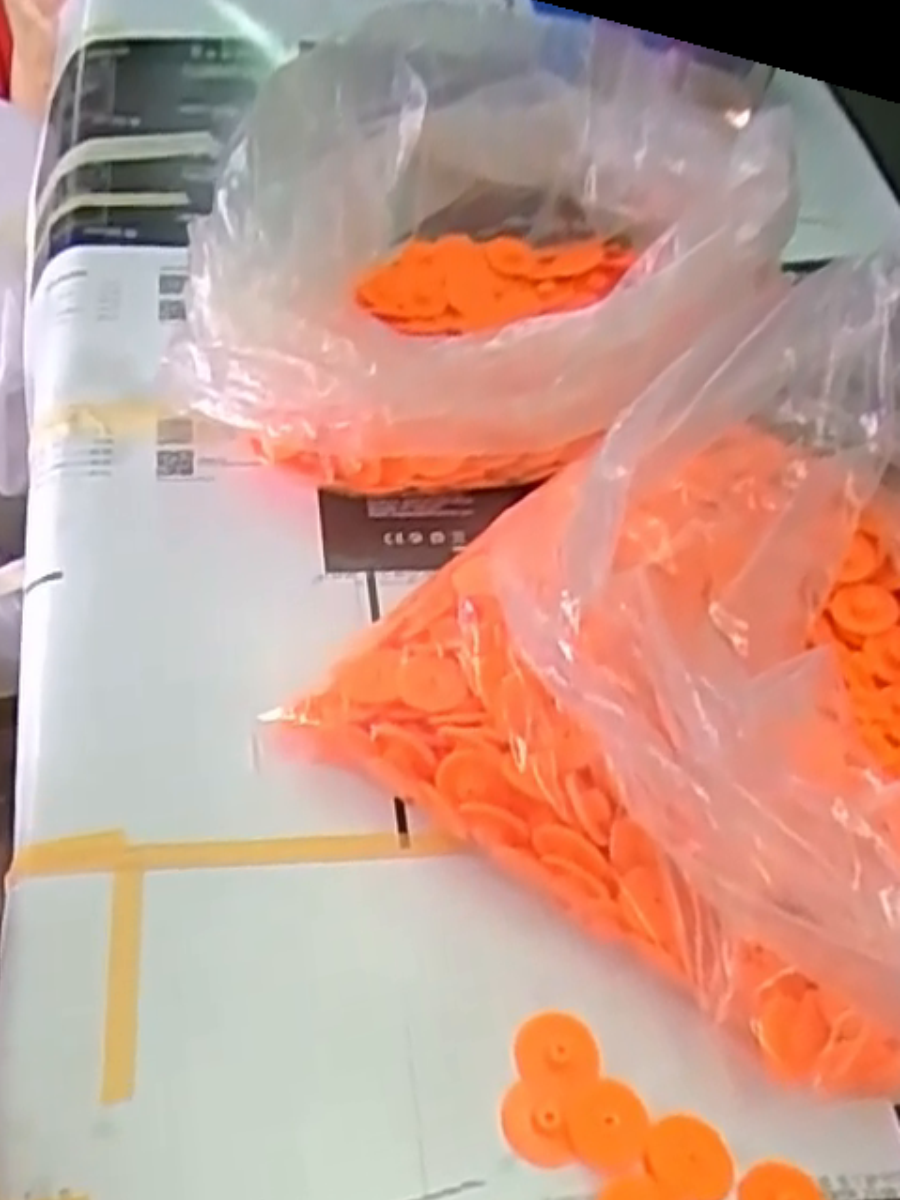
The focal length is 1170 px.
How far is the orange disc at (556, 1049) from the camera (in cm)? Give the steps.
Opposite edges: (513, 1050), (599, 1050)
Physical span ≈ 2.3 cm
Apparent span = 599 − 513 = 86 px
Depth = focal length × physical span ÷ apparent span = 1170 × 2.3 ÷ 86 = 31.3 cm
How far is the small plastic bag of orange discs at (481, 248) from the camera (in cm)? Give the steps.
Opposite edges: (190, 233), (793, 233)
Physical span ≈ 22.2 cm
Apparent span = 793 − 190 = 603 px
Depth = focal length × physical span ÷ apparent span = 1170 × 22.2 ÷ 603 = 43.1 cm
